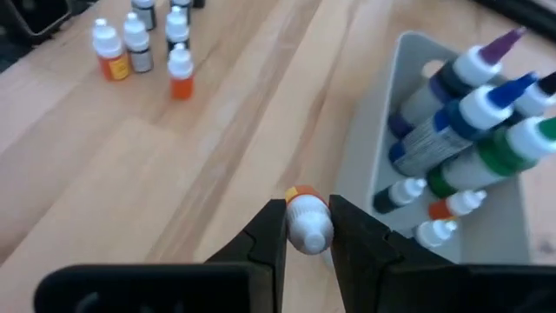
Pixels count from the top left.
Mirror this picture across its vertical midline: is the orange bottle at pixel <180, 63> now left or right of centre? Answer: right
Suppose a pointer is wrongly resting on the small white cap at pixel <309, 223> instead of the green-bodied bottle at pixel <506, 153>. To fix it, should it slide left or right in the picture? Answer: right
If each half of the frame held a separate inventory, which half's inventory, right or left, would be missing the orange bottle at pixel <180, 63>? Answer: right
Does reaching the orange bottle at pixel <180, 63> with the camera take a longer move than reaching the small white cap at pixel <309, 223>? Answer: yes
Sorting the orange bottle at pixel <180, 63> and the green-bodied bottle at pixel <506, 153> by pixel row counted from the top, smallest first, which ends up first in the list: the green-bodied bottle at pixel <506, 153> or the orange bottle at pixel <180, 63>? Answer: the orange bottle
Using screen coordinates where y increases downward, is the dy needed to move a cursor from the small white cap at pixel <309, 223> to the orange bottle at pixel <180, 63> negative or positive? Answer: negative
